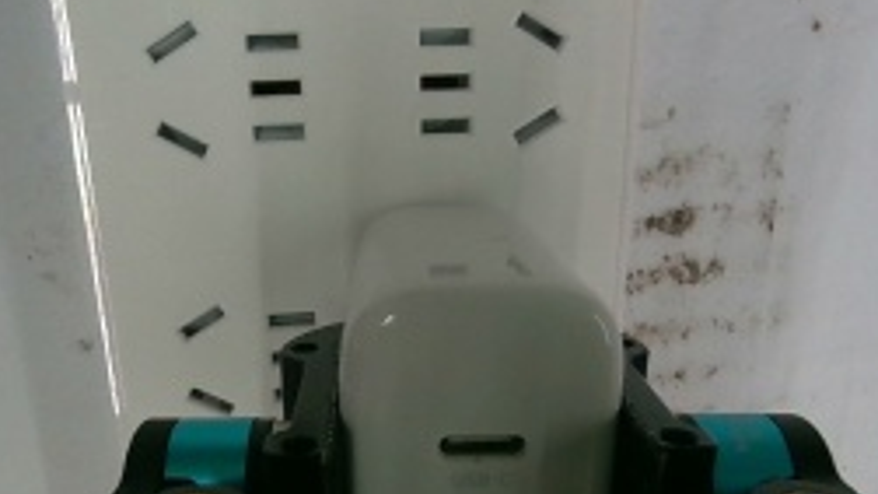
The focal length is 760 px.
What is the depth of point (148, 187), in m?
0.12
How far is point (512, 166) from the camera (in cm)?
11.9
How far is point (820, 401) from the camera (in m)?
0.17
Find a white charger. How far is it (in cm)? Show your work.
Position in the image: (484, 362)
Edge pixels: (355, 448), (610, 448)
Size in pixels = 610 - 355 = 255 px
True size ≈ 2.8 cm
Distance = focal length · true size / size in pixels = 760 · 2.8 / 255 = 8.3 cm
